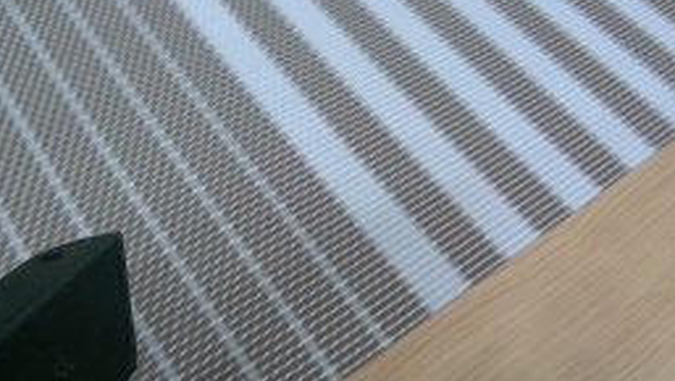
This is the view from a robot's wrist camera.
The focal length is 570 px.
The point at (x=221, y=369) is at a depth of 4 in.
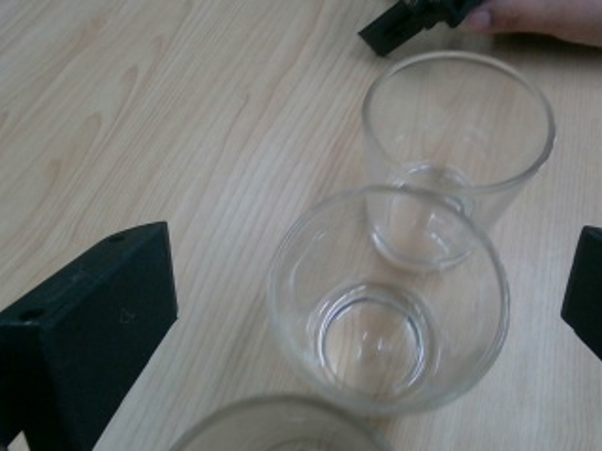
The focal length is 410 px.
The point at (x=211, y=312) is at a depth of 8 in.
